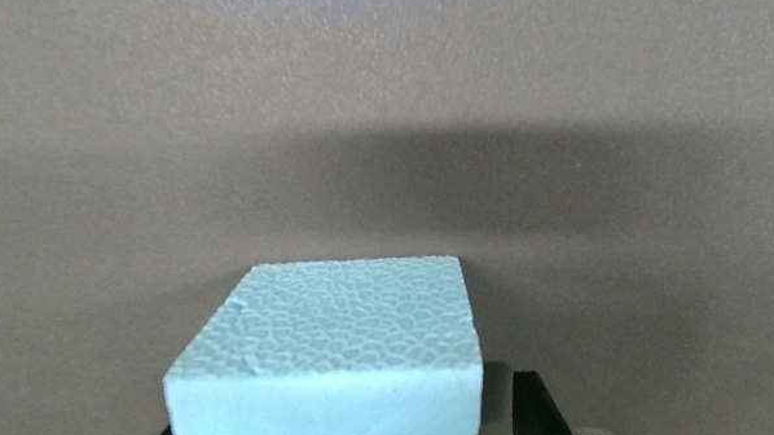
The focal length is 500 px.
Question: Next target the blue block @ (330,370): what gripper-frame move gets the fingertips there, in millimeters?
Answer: 4 mm left, 41 mm up and 71 mm back

